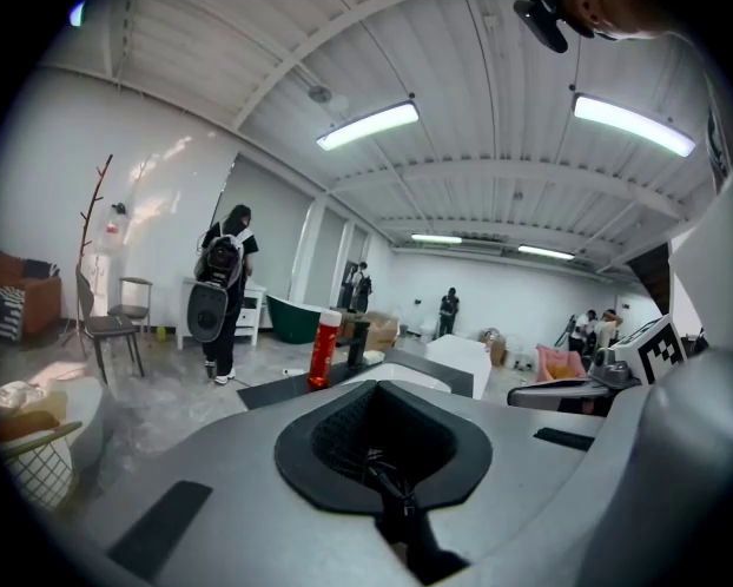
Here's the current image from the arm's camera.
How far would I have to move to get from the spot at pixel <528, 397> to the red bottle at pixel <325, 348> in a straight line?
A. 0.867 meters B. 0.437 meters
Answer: B
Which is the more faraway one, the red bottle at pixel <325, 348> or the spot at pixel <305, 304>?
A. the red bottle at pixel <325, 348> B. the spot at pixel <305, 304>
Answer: B
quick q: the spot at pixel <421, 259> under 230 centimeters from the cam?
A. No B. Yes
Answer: A
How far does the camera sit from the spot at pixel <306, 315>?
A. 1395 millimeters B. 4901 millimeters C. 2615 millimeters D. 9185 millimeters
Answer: C
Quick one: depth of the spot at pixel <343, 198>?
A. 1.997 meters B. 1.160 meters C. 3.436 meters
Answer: C
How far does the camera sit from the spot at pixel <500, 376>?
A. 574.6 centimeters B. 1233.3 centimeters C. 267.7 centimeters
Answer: C
